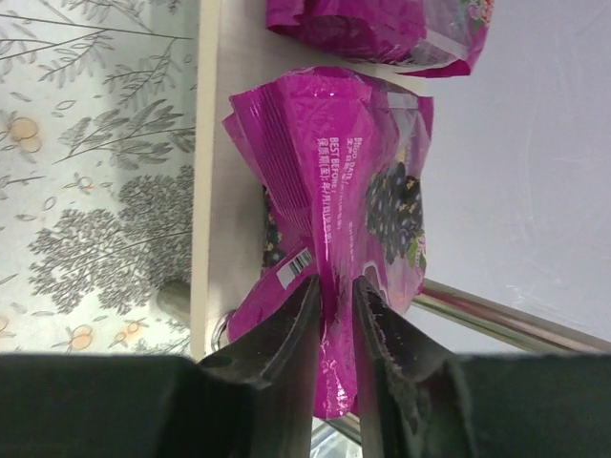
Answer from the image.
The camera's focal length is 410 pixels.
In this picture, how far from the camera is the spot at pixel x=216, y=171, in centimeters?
21.2 centimeters.
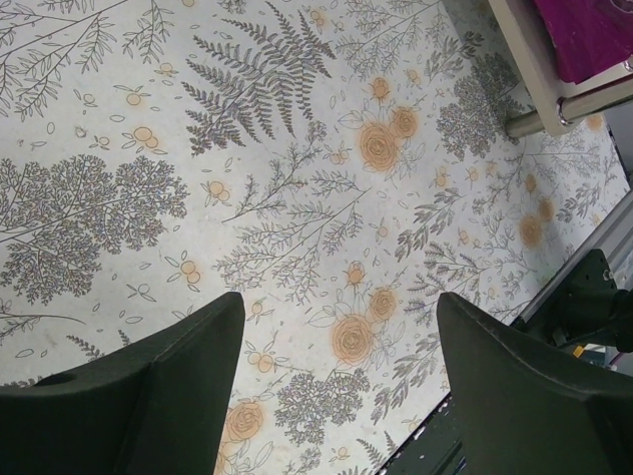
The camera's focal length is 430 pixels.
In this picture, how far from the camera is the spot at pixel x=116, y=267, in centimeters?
28.8 centimeters.
